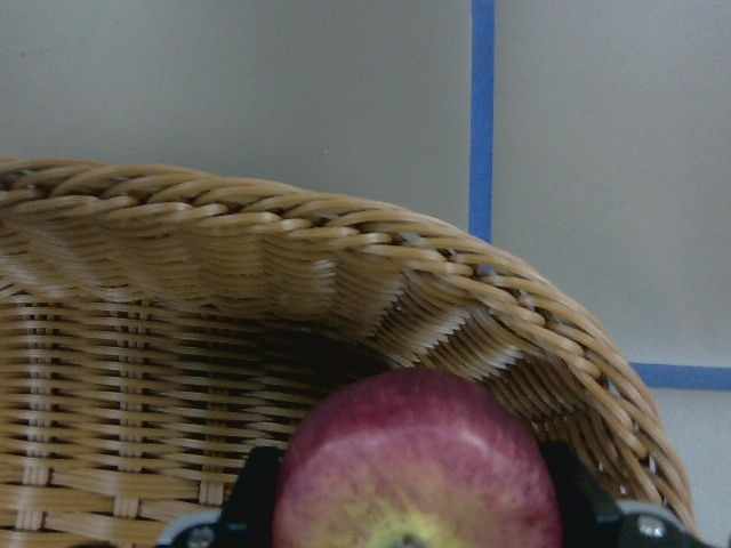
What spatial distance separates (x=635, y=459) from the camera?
0.15 m

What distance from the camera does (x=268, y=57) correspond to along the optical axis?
229mm

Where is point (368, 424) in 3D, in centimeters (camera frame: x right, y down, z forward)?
(0.0, 3.6, 12.7)

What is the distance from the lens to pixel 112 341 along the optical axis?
19.9cm

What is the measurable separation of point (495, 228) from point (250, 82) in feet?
0.40

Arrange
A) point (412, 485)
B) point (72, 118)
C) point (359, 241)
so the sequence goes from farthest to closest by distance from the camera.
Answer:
point (72, 118) > point (359, 241) > point (412, 485)

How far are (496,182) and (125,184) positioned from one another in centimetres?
14.7

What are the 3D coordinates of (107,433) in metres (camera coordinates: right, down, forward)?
(-0.095, 0.058, 0.194)

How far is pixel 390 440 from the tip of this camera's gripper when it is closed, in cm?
4.1

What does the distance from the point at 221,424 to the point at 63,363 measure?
63mm

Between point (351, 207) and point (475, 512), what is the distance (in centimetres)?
8.4

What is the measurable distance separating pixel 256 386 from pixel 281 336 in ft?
0.07

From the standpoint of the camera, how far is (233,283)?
0.600 ft

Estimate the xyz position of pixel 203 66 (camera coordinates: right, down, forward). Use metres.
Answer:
(-0.070, -0.089, 0.227)

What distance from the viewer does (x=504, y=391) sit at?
185 mm

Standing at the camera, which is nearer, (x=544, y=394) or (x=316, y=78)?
(x=544, y=394)

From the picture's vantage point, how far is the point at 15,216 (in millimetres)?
149

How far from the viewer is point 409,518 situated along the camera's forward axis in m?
0.12

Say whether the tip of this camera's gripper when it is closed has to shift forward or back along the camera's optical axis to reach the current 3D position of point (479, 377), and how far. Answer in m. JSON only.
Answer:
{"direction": "forward", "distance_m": 0.028}

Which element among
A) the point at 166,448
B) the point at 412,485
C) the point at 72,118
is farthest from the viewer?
the point at 72,118

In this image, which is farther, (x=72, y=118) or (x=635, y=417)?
(x=72, y=118)

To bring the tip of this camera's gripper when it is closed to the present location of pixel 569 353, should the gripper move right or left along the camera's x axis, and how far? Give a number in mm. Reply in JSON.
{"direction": "right", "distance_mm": 46}

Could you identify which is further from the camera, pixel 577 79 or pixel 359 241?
pixel 577 79

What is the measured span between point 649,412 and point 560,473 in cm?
3.9

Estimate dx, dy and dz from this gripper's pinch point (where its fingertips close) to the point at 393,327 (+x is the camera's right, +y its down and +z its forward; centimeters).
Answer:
(-0.3, -3.9, 2.8)

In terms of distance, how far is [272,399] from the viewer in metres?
0.20

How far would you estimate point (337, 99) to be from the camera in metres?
0.23
